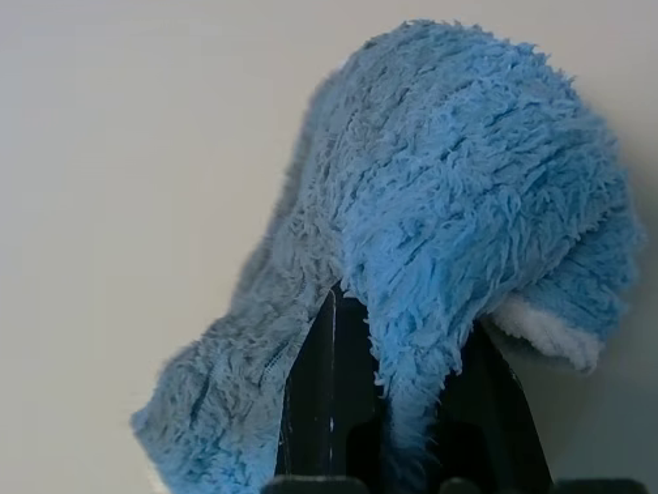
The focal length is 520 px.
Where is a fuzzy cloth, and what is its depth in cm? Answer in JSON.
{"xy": [462, 229], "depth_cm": 8.6}
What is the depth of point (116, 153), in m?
0.201
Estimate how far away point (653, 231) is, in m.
0.144
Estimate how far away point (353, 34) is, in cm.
18.2
